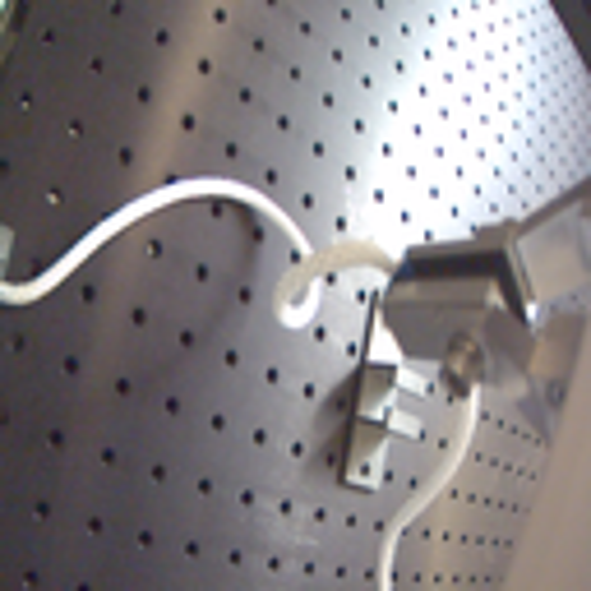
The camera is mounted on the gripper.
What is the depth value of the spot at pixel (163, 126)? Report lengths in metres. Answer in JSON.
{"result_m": 0.218}
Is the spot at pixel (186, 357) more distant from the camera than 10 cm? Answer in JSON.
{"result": true}
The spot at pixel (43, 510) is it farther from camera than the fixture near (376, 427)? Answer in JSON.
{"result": false}
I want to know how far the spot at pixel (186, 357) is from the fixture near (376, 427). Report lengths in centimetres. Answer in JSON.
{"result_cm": 11.0}
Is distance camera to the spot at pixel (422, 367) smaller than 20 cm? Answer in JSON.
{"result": false}
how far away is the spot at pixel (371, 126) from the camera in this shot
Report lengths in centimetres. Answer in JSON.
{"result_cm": 29.6}
